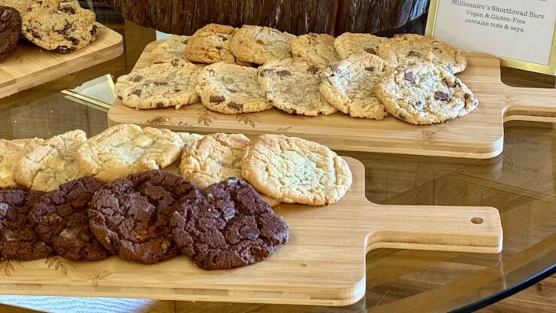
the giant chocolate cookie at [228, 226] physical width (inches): 3.4
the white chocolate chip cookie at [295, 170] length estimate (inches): 3.5
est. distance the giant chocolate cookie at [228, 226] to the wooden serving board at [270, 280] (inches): 2.2
